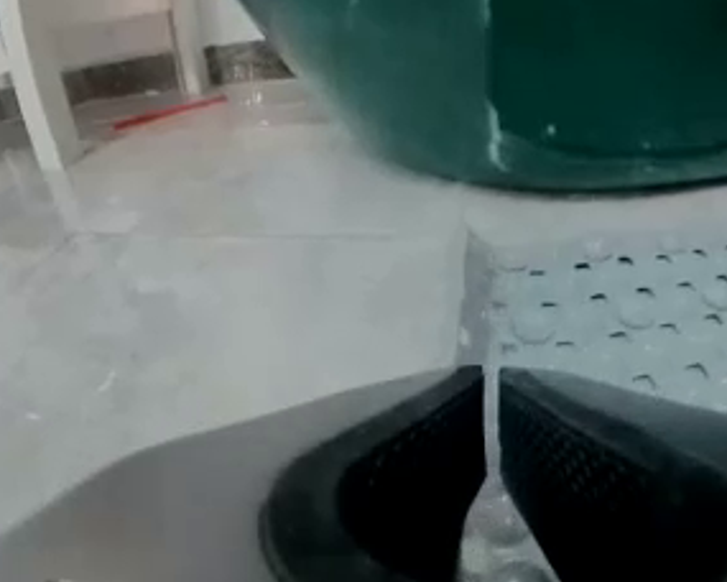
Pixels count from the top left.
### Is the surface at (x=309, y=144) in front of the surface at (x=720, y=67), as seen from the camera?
Nope

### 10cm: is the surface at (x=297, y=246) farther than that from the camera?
Yep

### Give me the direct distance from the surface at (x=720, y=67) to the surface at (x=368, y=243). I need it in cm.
About 29.2cm.

